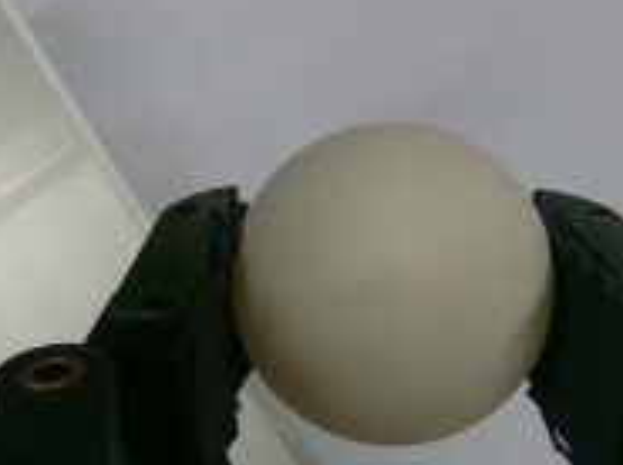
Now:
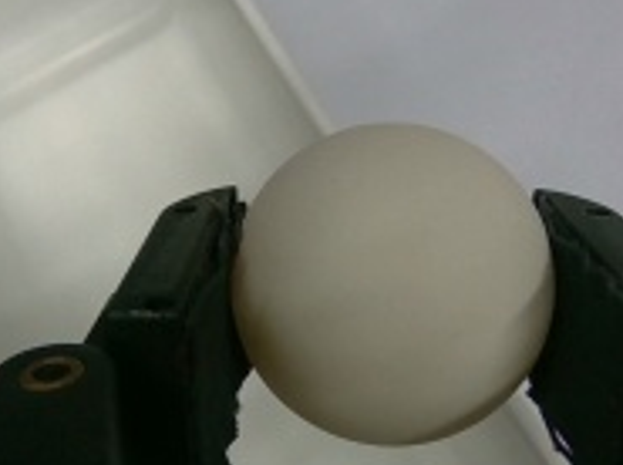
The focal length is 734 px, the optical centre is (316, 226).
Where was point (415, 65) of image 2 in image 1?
hidden
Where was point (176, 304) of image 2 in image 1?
on the gripper
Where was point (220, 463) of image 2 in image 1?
on the gripper
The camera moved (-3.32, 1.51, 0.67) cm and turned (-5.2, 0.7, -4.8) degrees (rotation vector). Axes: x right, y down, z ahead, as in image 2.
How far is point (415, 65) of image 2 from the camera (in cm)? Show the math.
In image 1: hidden, so can't triangulate
Estimated depth ≈ 26.3 cm
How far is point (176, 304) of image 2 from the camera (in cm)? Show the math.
In image 1: it moves with the camera, so can't triangulate
Estimated depth ≈ 7.6 cm
